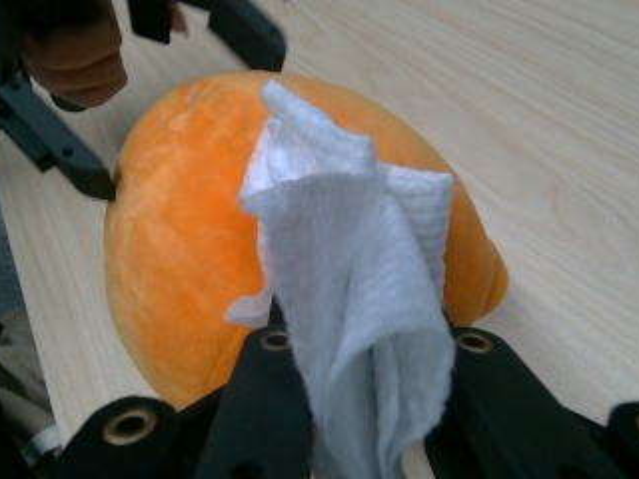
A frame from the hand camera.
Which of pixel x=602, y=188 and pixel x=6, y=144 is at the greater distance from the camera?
pixel x=6, y=144
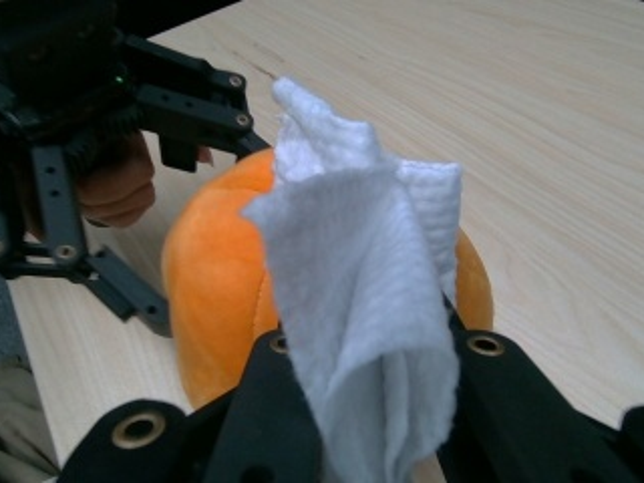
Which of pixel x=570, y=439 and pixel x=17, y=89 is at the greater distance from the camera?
pixel x=17, y=89
